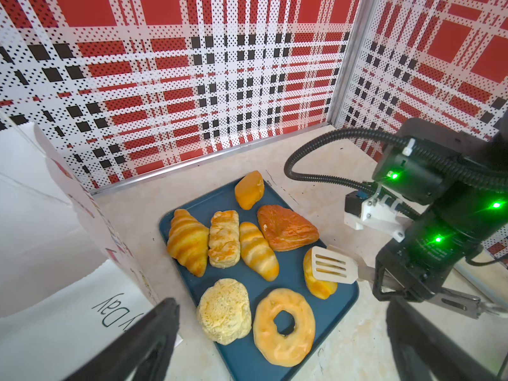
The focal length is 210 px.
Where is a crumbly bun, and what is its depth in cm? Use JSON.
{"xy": [223, 308], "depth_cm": 33.8}
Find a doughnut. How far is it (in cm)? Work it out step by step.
Location: (283, 350)
Endpoints: (254, 321), (314, 333)
Size in pixels = sqrt((314 - 254)^2 + (333 - 321)^2) = 61 px
True size ≈ 10.2 cm
Distance from the camera = focal length * true size / size in pixels = 210 * 10.2 / 61 = 35.1 cm
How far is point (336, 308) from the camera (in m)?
0.407
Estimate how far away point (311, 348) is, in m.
0.361
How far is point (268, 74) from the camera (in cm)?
62.6
